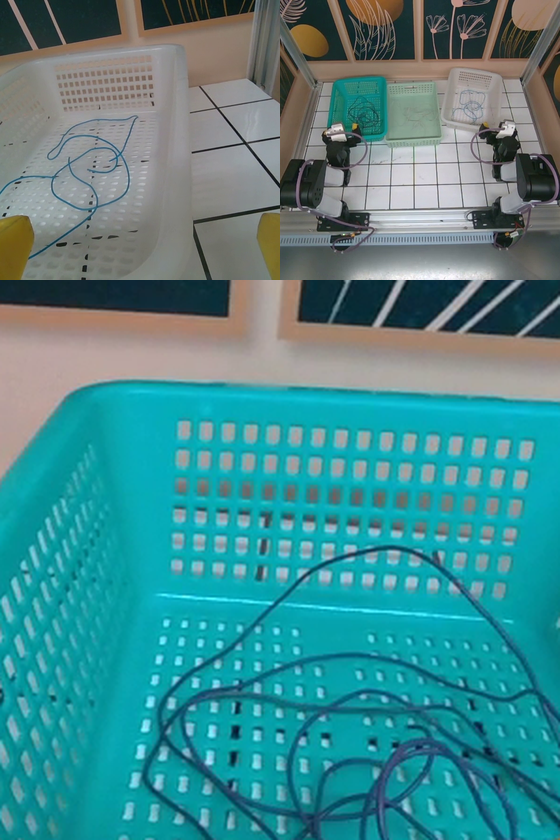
Say the depth of the teal basket seen at <111, 466>. (in cm) Leave out the unit.
Answer:
33.8
Say the depth of the spot at pixel <384, 688>. (in cm) Leave out the unit.
Answer:
33.1
Say the depth of the spot at pixel <551, 750>. (in cm) Leave out the unit.
Answer:
30.8
Say the depth of the spot at pixel <98, 617>. (in cm) Leave out the unit.
Answer:
29.9
Say the depth of the spot at pixel <367, 666>. (in cm) Leave out the unit.
Answer:
34.3
Say the depth of the spot at pixel <94, 574>. (in cm) Leave out the unit.
Answer:
30.0
Work out how far the spot at pixel <307, 302> is from the camera's viewpoint. (in cm) Leave out the unit.
Answer:
45.9
The spot at pixel <480, 342> — depth in cm? Leave out the unit.
Answer:
46.6
